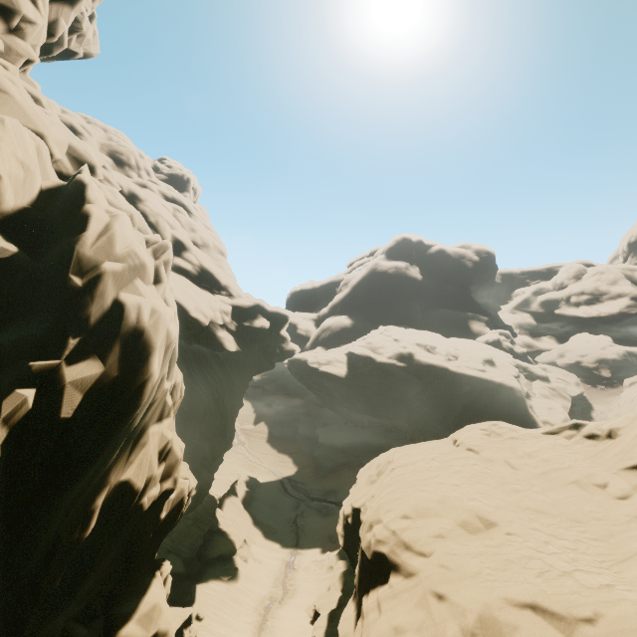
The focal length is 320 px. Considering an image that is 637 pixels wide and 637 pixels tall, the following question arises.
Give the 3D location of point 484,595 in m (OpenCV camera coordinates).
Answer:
(4.81, 8.04, 9.24)

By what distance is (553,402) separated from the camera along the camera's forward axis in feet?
150

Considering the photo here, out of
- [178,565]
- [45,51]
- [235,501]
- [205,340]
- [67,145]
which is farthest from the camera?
[235,501]

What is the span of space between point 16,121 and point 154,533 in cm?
1196

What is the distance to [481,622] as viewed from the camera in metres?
8.77

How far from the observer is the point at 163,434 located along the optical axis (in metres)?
10.1

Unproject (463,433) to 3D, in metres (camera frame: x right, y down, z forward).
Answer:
(8.55, 6.79, 18.81)

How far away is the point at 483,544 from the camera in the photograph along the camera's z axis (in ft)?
37.0

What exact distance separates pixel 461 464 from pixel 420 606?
296 inches

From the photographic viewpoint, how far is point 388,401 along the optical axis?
46.2 metres

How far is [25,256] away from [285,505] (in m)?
40.8

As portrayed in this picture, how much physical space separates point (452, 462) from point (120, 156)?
46228 mm

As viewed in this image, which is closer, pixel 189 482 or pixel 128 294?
pixel 128 294

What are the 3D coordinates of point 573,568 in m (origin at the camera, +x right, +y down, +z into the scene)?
(7.92, 7.77, 9.88)

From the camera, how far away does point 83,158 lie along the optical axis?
957 cm

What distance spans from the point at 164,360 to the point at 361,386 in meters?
40.0

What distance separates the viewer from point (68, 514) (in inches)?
250

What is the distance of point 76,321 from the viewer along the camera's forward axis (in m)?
5.35

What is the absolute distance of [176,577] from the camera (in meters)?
20.0

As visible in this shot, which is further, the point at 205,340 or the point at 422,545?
the point at 205,340

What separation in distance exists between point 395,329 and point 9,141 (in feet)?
185

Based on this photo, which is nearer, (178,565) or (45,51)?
(45,51)

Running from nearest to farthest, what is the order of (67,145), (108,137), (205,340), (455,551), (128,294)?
(128,294), (67,145), (455,551), (205,340), (108,137)
